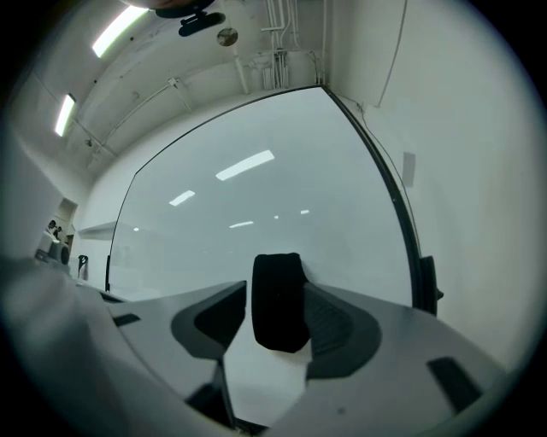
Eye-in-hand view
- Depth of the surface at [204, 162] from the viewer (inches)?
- 11.8 inches or so.
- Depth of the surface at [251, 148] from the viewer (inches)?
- 10.4 inches or so.
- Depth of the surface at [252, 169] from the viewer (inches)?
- 9.3 inches or so.
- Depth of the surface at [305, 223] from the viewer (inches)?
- 6.8 inches or so.
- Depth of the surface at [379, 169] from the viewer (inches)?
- 6.6 inches or so.
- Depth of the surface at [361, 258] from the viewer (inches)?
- 5.4 inches or so.
